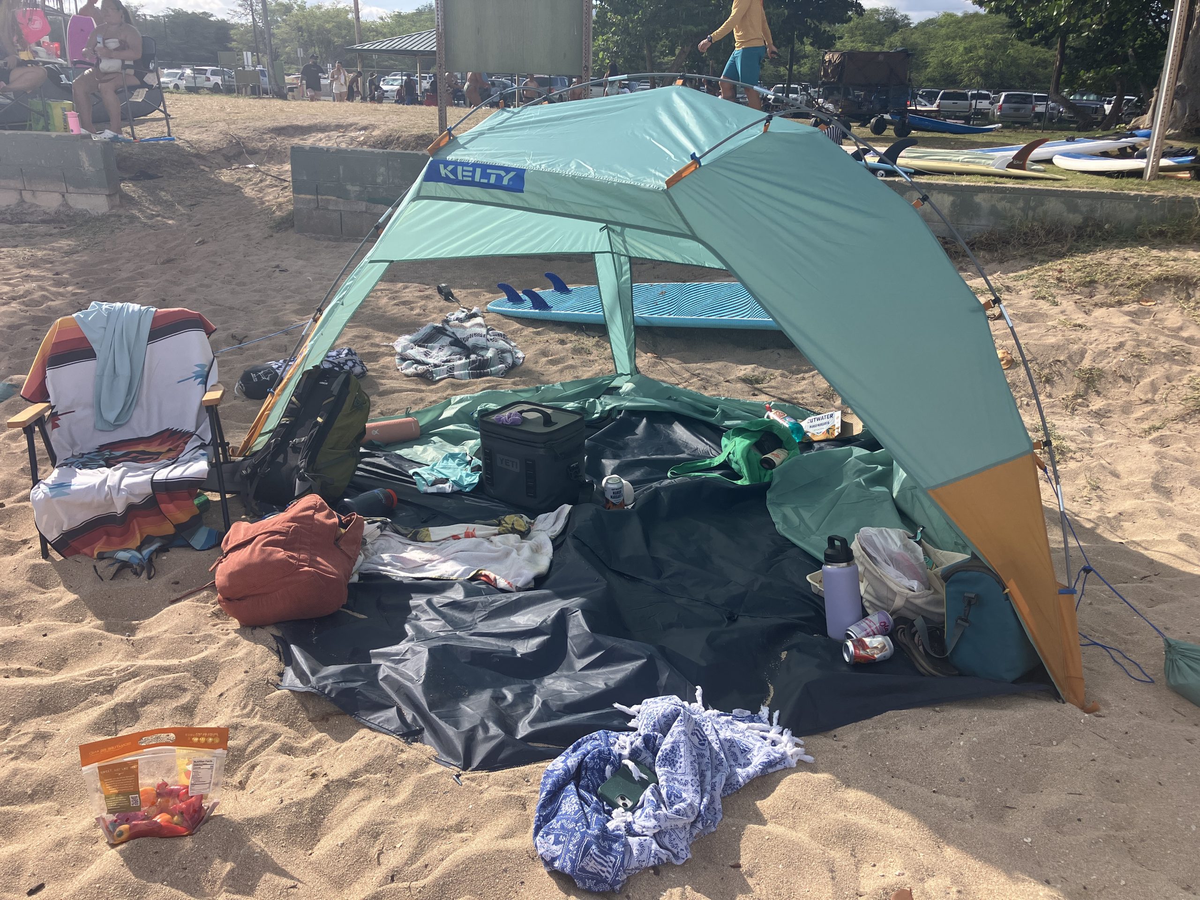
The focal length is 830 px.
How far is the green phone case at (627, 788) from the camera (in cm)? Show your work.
Edges: (645, 766), (609, 804)
True size ≈ 15.5 cm
Size in the image = √((645 − 609)² + (804 − 766)²) = 52 px
Distance = focal length × true size / size in the image = 830 × 15.5 / 52 = 247.4 cm
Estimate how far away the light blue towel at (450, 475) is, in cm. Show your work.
Edges: (410, 472), (480, 467)
True size ≈ 38.5 cm
Size in the image = √((480 − 410)² + (472 − 467)²) = 70 px
Distance = focal length × true size / size in the image = 830 × 38.5 / 70 = 456.5 cm
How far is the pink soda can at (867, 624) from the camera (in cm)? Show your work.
Edges: (846, 630), (893, 625)
True size ≈ 17.6 cm
Size in the image = √((893 − 846)² + (630 − 625)²) = 47 px
Distance = focal length × true size / size in the image = 830 × 17.6 / 47 = 310.8 cm
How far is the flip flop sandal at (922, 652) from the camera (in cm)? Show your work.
Edges: (896, 620), (948, 676)
True size ≈ 27.8 cm
Size in the image = √((948 − 896)² + (676 − 620)²) = 76 px
Distance = focal length × true size / size in the image = 830 × 27.8 / 76 = 303.6 cm
